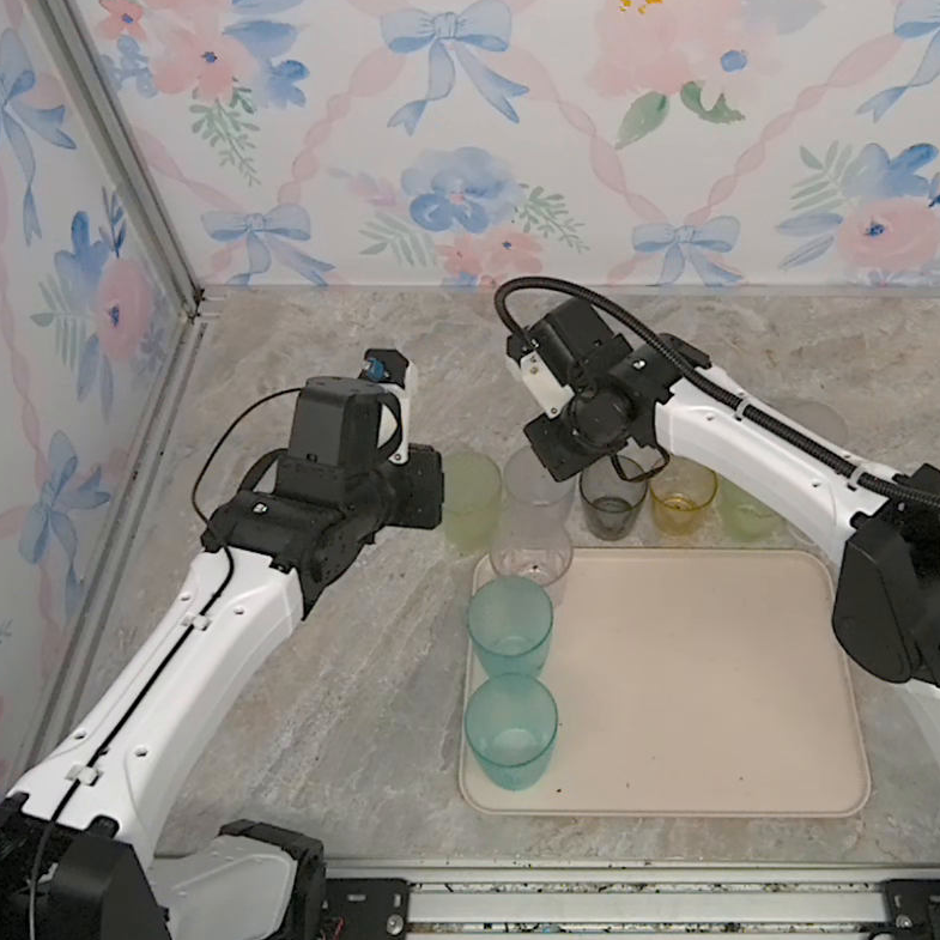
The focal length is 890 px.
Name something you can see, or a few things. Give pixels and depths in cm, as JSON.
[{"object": "clear textured tumbler", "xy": [538, 547], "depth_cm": 95.6}, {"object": "beige plastic tray", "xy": [720, 686], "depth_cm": 89.0}]
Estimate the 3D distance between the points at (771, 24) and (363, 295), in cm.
63.2
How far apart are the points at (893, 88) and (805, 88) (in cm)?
10.5
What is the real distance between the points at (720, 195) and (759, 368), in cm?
23.2
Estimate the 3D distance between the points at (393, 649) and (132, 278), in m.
0.613
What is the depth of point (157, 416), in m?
1.170
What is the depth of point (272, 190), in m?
1.161
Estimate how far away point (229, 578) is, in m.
0.534
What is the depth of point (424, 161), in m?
1.127
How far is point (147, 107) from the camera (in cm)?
106.3
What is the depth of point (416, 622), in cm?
93.8
